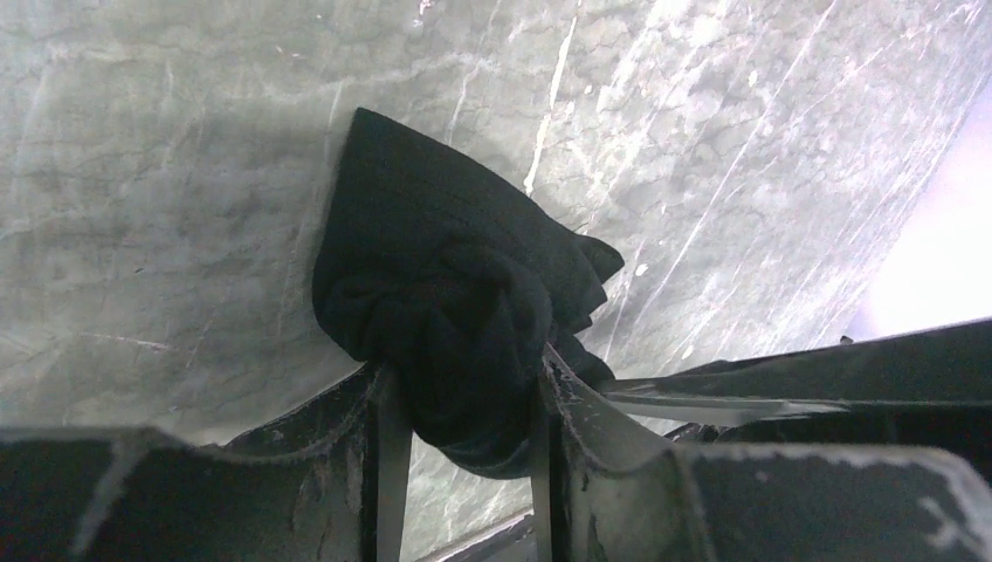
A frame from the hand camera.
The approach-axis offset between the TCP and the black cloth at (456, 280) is 0.006 meters.
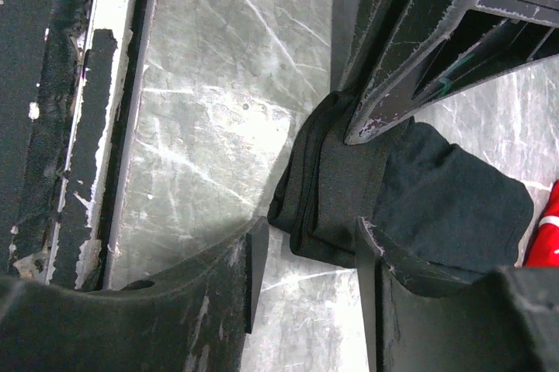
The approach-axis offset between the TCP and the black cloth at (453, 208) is 0.048 meters.
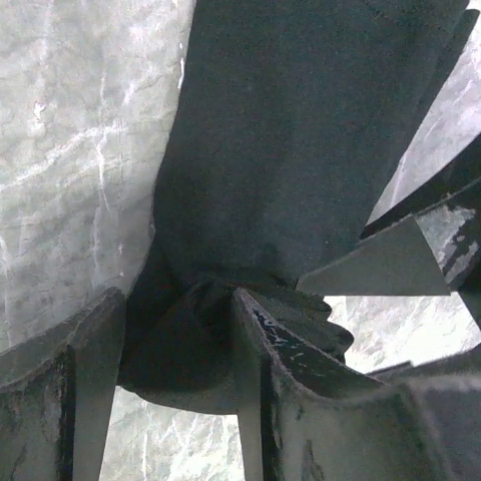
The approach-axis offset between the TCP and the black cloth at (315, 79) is 0.061 meters.
